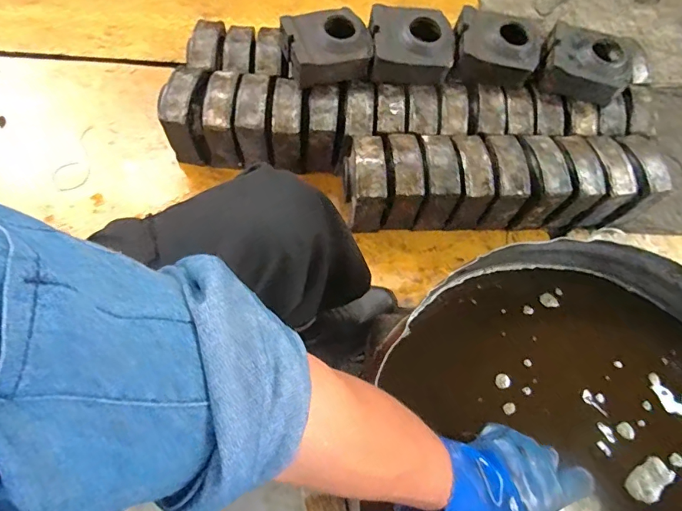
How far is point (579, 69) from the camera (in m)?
0.981
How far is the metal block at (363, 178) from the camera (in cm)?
98.9
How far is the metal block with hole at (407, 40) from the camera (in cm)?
100.3
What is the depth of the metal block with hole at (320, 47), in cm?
99.2
